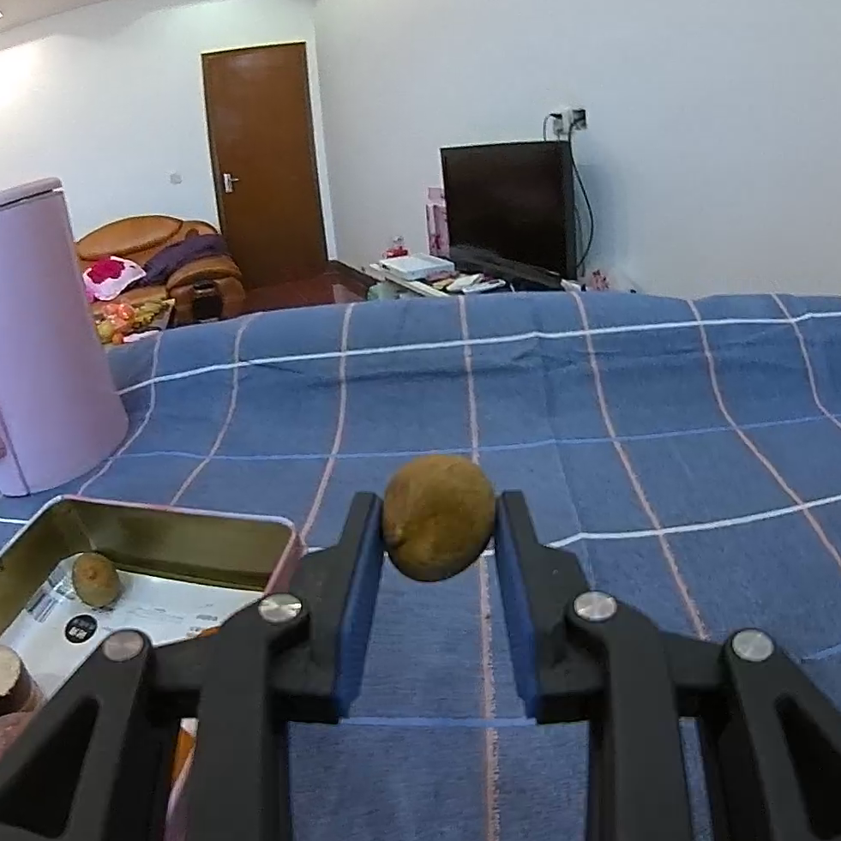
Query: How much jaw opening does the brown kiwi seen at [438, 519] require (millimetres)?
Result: 24 millimetres
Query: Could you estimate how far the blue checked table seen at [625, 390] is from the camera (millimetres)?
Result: 347 millimetres
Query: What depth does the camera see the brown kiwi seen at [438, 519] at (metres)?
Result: 0.106 metres
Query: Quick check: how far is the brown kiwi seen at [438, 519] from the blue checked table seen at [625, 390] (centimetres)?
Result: 27.4 centimetres
